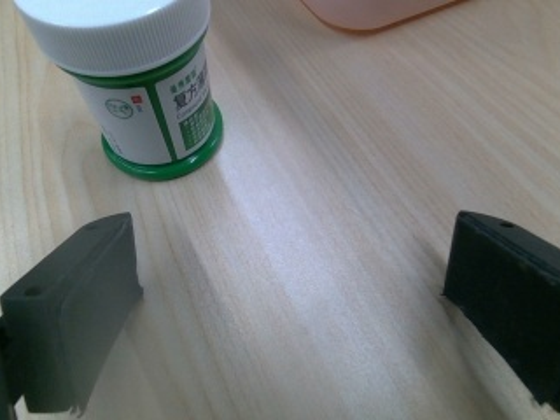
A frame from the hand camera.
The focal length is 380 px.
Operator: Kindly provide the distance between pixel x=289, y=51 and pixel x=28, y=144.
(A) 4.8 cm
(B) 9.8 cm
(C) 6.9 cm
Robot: (B) 9.8 cm
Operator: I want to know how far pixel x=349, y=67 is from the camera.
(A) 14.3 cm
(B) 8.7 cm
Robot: (A) 14.3 cm
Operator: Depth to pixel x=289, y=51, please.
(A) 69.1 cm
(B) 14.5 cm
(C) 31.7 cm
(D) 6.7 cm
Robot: (B) 14.5 cm
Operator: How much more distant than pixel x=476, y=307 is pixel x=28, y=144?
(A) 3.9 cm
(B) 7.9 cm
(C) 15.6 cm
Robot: (A) 3.9 cm
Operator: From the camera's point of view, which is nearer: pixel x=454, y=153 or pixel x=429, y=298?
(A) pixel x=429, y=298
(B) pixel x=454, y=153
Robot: (A) pixel x=429, y=298
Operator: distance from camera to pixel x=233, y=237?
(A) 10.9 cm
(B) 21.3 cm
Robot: (A) 10.9 cm
